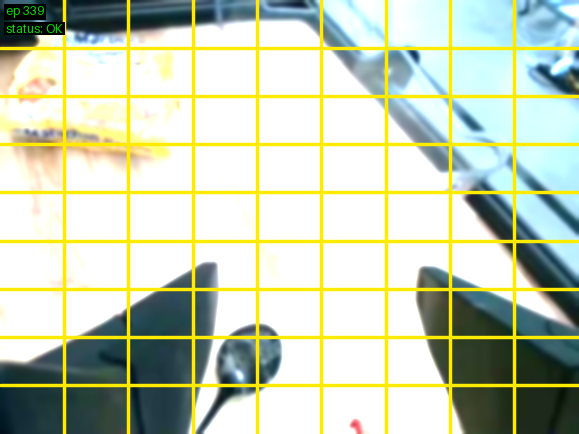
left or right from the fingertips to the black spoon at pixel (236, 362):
left
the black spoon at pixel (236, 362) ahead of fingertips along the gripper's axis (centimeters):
11
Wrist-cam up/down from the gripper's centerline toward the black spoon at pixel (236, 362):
down
